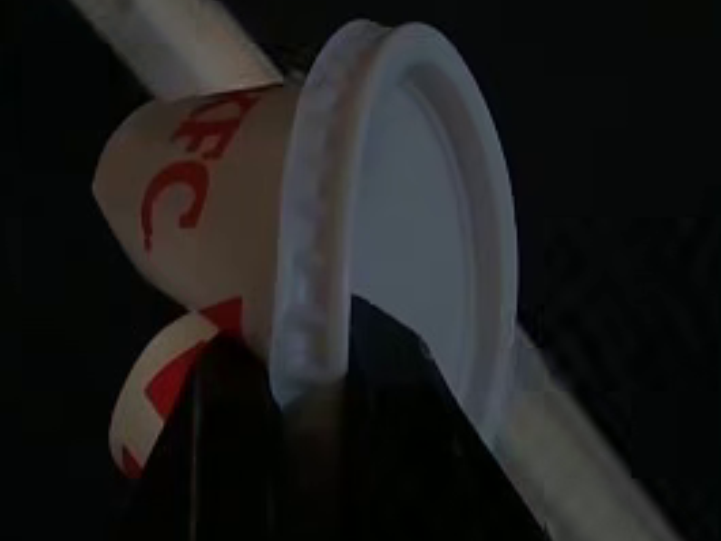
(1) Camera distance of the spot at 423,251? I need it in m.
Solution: Approximately 0.140 m
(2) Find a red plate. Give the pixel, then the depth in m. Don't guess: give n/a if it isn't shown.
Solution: n/a
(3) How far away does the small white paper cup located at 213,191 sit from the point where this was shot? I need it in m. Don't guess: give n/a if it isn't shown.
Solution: Approximately 0.105 m
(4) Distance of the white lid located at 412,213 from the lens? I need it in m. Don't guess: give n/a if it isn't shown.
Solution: Approximately 0.138 m
